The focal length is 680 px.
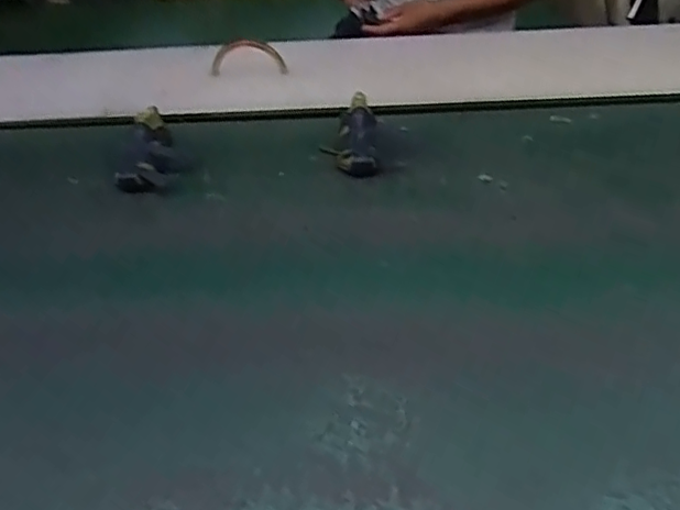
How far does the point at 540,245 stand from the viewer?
88.9 centimetres

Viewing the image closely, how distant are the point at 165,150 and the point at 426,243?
423mm

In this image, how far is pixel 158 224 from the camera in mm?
963

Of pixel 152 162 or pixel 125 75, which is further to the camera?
pixel 125 75

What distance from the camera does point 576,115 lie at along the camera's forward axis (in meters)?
1.11

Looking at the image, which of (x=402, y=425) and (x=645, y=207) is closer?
(x=402, y=425)

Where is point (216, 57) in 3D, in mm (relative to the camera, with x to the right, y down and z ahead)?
(-214, -342, 1170)

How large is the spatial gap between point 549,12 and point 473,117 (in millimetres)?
531

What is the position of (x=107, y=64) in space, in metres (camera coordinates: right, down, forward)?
(-0.436, -0.358, 1.268)

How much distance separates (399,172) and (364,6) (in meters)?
0.58

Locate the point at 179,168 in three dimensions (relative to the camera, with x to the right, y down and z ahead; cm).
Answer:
(-23.8, -12.8, 100.3)

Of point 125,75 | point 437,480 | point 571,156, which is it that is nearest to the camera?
point 437,480

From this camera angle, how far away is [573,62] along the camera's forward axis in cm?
128.5

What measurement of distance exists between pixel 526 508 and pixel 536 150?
59.2cm

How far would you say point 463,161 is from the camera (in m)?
1.01

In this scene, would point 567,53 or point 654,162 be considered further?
point 567,53

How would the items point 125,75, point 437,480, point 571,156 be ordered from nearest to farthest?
point 437,480, point 571,156, point 125,75

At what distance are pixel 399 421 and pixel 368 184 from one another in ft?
1.36

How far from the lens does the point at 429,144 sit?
1039 millimetres

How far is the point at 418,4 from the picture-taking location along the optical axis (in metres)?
1.39

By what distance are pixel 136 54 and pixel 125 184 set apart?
34.4 cm

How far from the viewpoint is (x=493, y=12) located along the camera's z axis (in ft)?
4.77

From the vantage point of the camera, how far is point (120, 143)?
0.99m
